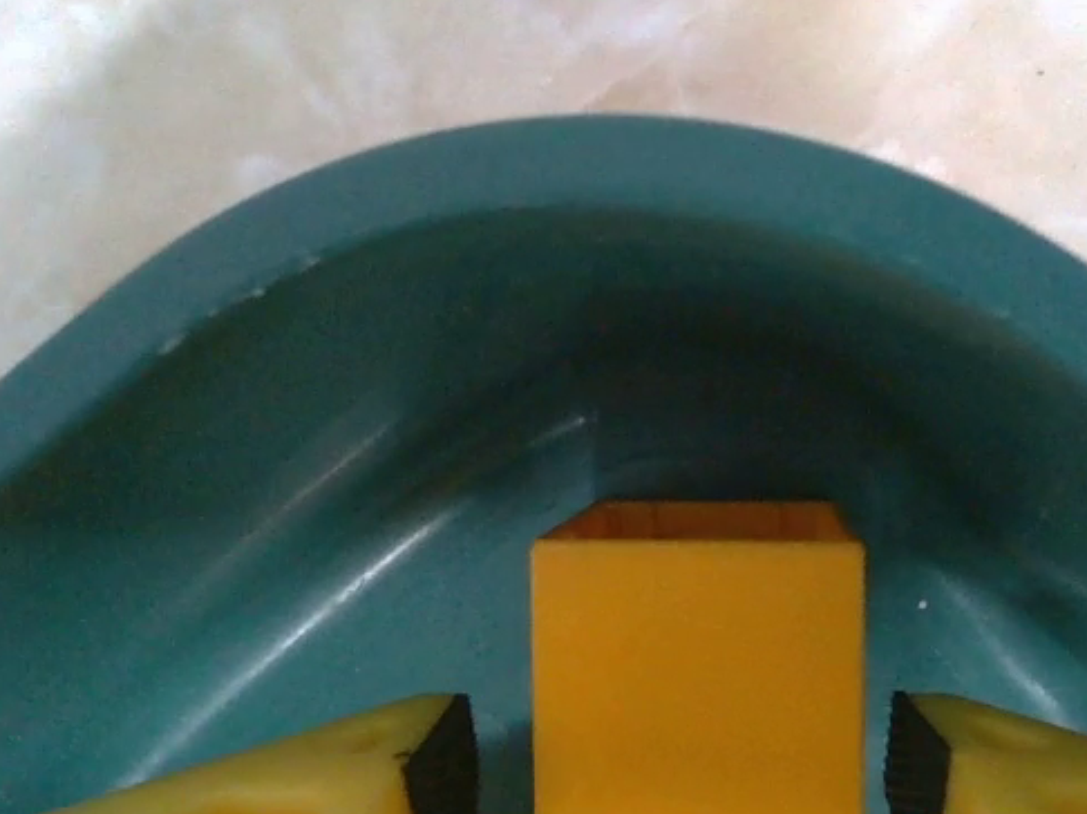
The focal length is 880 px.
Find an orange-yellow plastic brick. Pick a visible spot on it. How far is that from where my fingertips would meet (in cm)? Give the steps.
Where the fingertips would meet: pixel (684, 737), depth ≈ 9.3 cm
Orange-yellow plastic brick: pixel (696, 687), depth ≈ 8.3 cm
Forward = object depth − fingertip depth = 8.3 − 9.3 = -1.0 cm
Right of the fingertips ≈ 0.1 cm
Down from the fingertips ≈ -0.9 cm
Total distance = √(forward² + right² + down²) = √((-1.0)² + 0.1² + (-0.9)²) = 1.3 cm
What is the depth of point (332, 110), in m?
0.122
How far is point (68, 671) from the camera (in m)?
0.089
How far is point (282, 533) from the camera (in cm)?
9.7
